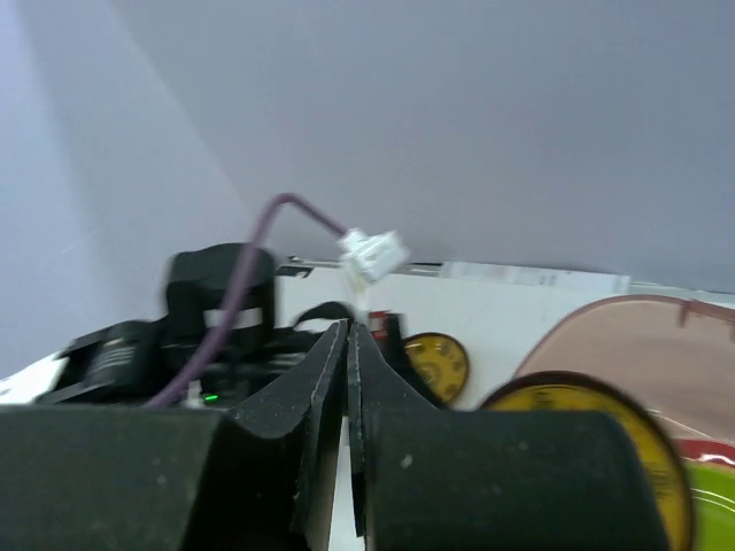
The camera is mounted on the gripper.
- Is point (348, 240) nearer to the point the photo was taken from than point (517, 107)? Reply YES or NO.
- YES
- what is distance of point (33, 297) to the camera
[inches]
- 29.5 inches
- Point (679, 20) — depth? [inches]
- 17.3 inches
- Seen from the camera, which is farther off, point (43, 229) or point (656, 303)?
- Point (43, 229)
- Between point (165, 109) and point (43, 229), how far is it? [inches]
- 12.8 inches
